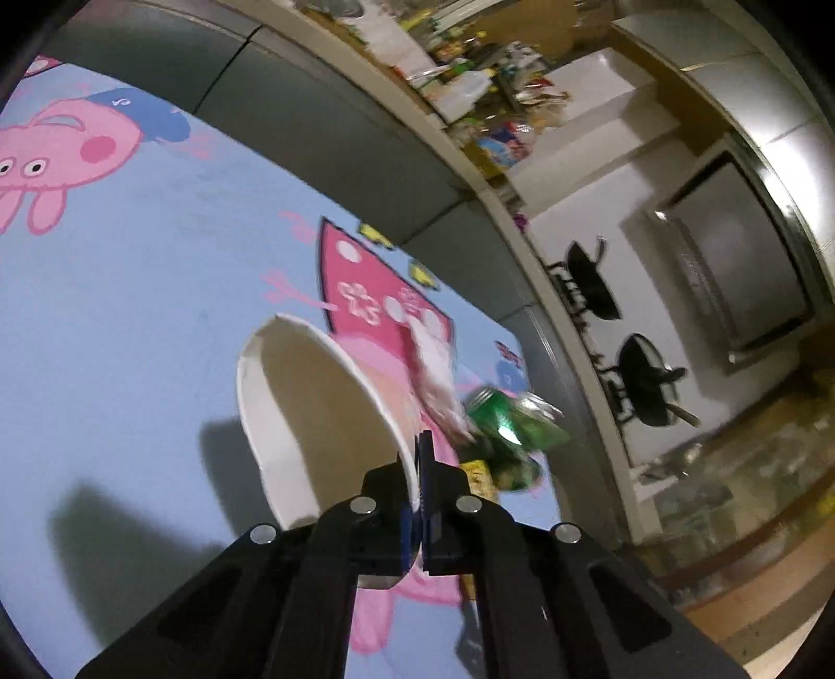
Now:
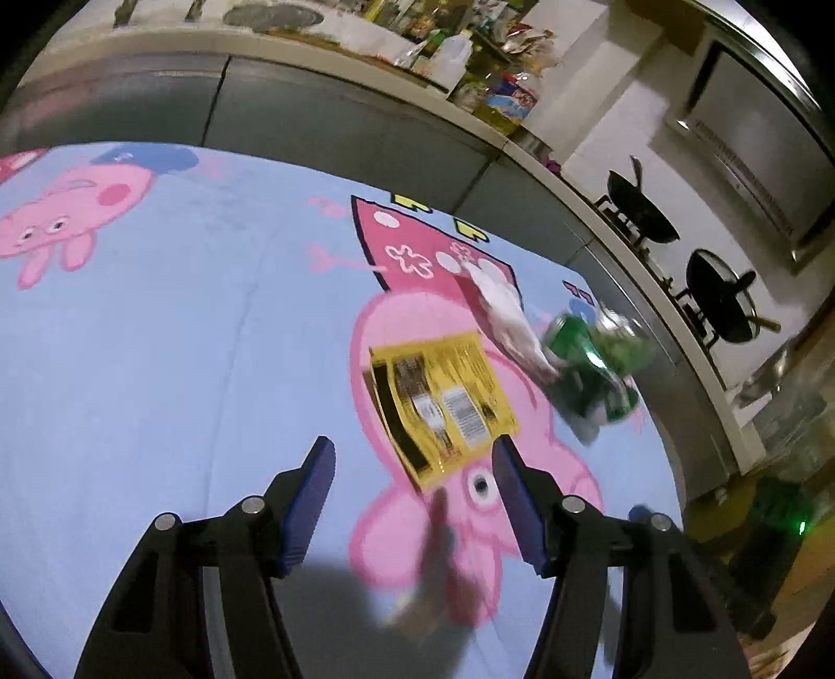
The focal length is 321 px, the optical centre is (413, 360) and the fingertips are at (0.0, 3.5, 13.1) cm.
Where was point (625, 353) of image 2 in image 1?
[538, 432]
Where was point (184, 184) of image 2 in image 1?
[166, 159]
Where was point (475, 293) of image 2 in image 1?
[413, 348]
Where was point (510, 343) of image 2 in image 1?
[432, 404]
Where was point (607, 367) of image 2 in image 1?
[519, 442]
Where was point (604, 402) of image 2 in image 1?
[508, 473]
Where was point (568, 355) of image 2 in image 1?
[484, 427]
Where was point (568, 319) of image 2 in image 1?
[493, 394]
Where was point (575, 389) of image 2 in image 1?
[484, 454]
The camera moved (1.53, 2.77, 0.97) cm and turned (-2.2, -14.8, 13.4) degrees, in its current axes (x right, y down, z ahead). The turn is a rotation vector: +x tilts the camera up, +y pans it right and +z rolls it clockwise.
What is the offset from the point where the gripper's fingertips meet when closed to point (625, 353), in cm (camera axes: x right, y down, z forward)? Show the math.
Match in image 1: (538, 432)
Lens distortion: too large to triangulate
Depth by eye ≈ 22.5 cm
Right of the camera ≈ 17.7 cm
Down from the camera ≈ -0.5 cm
Offset = (right, down, depth) - fingertips = (17.7, -0.5, 22.5) - (0.0, 3.5, 13.1) = (17.7, -4.0, 9.4) cm
Between the fingers? no
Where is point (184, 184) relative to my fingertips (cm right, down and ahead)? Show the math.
Match in image 1: (166, 159)
Lens distortion: too large to triangulate
Depth by eye ≈ 18.0 cm
Right of the camera ≈ -18.4 cm
Down from the camera ≈ -14.1 cm
Offset = (right, down, depth) - fingertips = (-18.4, -14.1, 18.0) - (0.0, 3.5, 13.1) = (-18.4, -17.6, 4.9) cm
Between the fingers? no
